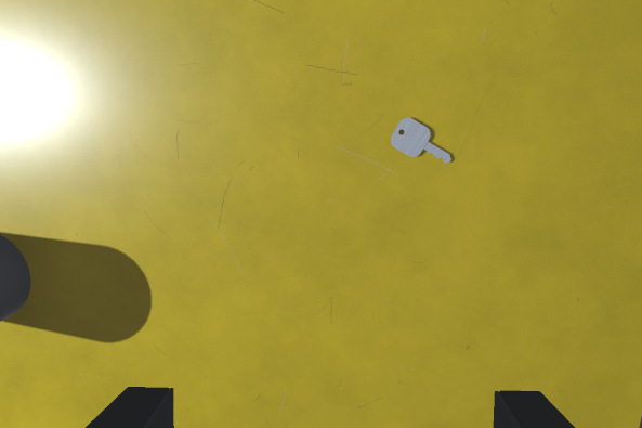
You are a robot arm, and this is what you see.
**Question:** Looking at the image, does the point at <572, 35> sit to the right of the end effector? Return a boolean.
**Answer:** true

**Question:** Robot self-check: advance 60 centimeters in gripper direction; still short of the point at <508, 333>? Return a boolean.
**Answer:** false

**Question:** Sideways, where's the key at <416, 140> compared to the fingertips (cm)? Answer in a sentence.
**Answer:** Measured sideways from the fingers, the position of the key at <416, 140> is 5.5 centimeters to the right.

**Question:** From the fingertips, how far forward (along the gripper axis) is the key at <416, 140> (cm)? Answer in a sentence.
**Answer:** The approach-axis offset between the TCP and the key at <416, 140> is 22.9 centimeters.

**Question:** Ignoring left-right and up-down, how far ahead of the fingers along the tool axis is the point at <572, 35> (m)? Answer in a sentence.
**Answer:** Along the tool axis, the point at <572, 35> sits beyond the tool tip by 0.214 meters.

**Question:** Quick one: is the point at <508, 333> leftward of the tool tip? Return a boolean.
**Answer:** false

